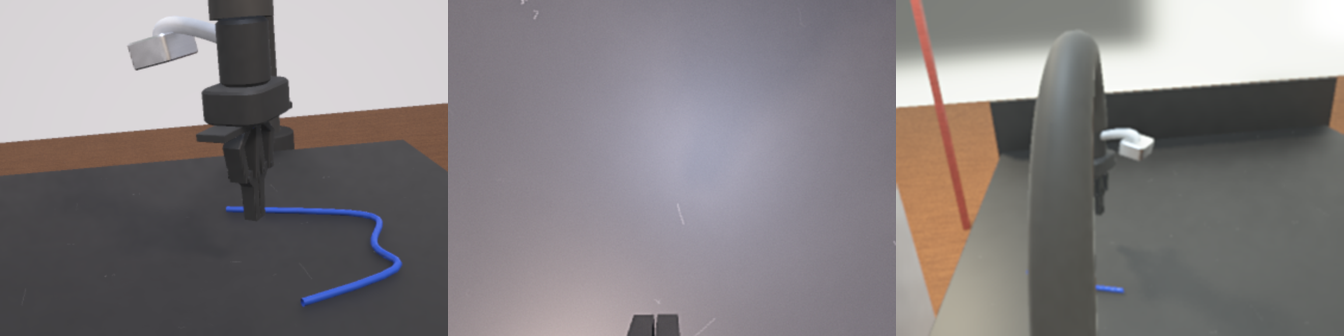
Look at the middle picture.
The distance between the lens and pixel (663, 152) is 7.0 inches.
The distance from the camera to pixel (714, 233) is 7.2 inches.
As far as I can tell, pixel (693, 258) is 7.3 inches from the camera.
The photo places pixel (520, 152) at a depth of 7.0 inches.
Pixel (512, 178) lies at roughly 7.1 inches from the camera.
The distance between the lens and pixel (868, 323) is 7.5 inches.
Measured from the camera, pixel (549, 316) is 7.5 inches away.
